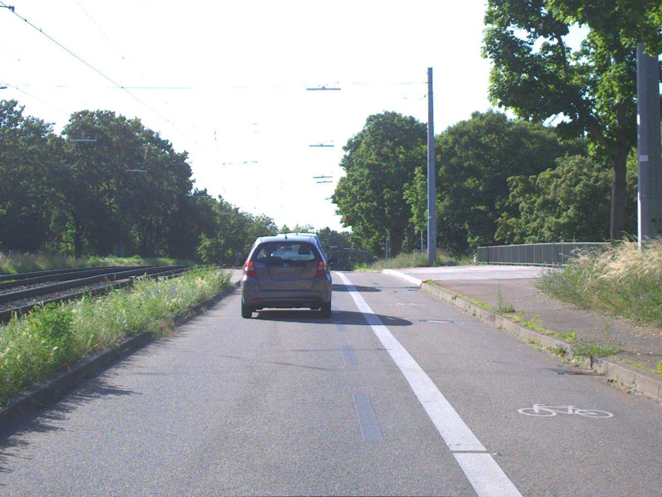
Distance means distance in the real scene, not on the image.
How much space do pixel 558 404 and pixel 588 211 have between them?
186ft

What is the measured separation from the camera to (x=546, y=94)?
29.0 m

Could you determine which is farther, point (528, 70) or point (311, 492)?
point (528, 70)

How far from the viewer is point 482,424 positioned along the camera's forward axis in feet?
37.3

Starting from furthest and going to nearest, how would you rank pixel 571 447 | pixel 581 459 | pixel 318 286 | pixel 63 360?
pixel 318 286, pixel 63 360, pixel 571 447, pixel 581 459

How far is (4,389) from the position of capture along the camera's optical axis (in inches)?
442

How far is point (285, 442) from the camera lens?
1039 cm

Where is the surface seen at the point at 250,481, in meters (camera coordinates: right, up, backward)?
(-0.50, -1.43, -8.82)

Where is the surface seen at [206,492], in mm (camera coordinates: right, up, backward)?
(-743, -1445, -8479)

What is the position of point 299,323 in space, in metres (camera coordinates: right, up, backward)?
(-0.55, -1.31, -24.82)

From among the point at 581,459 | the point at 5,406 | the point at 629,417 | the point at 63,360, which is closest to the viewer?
the point at 581,459

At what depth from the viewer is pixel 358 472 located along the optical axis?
9.09 meters

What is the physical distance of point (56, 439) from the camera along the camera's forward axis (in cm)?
1057

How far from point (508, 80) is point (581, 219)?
39.9 meters

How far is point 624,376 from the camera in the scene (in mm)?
15135

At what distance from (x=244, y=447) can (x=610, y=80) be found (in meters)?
22.8

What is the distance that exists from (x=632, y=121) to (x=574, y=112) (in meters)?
1.58

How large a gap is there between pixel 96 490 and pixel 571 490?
2.85 metres

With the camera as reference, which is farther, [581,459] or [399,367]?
[399,367]

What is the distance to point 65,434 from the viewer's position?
10.8 meters

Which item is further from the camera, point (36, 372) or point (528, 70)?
point (528, 70)

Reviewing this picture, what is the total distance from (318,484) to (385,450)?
4.72 feet

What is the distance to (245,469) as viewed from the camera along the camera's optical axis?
9208mm
